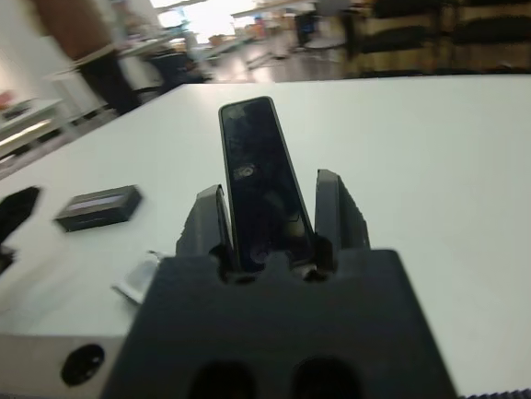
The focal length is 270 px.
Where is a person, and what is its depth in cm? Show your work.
Position in the image: (66, 25)
Opposite edges: (55, 42), (101, 14)
Size in pixels = √((101 − 55)² + (42 − 14)²) = 54 px
Real size ≈ 36.0 cm
Depth = focal length × real size / size in pixels = 270 × 36.0 / 54 = 180.0 cm
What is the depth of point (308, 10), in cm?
334.6
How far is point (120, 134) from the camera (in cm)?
70.5
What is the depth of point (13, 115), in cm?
137.2
